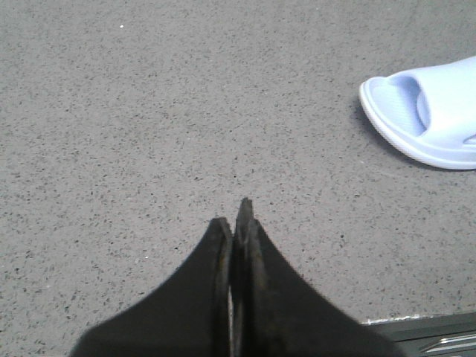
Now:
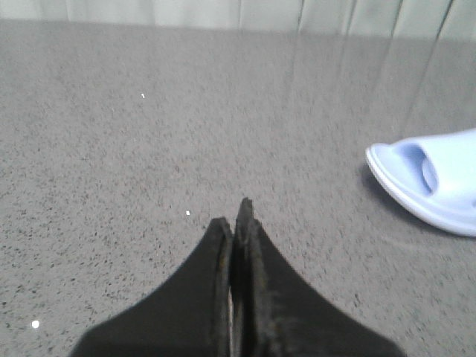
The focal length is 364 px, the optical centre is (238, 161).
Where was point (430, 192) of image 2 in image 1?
[423, 128]
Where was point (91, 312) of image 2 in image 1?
[98, 271]
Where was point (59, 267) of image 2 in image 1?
[61, 230]
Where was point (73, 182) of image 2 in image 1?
[62, 138]
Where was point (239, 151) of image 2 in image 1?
[228, 89]
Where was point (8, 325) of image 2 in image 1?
[25, 289]
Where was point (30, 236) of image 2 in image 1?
[28, 200]
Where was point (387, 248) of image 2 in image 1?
[375, 187]
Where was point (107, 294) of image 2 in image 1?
[110, 253]
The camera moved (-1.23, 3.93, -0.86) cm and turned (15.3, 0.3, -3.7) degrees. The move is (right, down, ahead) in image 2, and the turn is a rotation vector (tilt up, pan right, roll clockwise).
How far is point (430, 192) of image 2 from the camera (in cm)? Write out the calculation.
Same point in image 1: (423, 128)
Lens distortion: small
With the camera's turn undone = (423, 128) rotated by (-15.3, -0.3, 3.7) degrees = (422, 238)
Shift in y = 238 - 192 = 46 px
Pixels from centre = 238 - 161 = 77 px
Depth = (focal length * move down - pixels from centre * move ahead) / shift = (364 * 3.93 - 77 * (-0.86)) / 46 = (1430.52 - (-66.22)) / 46 = 1496.74 / 46 = 32.5 cm
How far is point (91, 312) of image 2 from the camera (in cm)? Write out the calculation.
Same point in image 1: (98, 271)
Lens distortion: small
With the camera's turn undone = (98, 271) rotated by (-15.3, -0.3, 3.7) degrees = (67, 379)
Shift in y = 379 - 312 = 67 px
Pixels from centre = 379 - 161 = 218 px
Depth = (focal length * move down - pixels from centre * move ahead) / shift = (364 * 3.93 - 218 * (-0.86)) / 67 = (1430.52 - (-187.48)) / 67 = 1618 / 67 = 24.1 cm
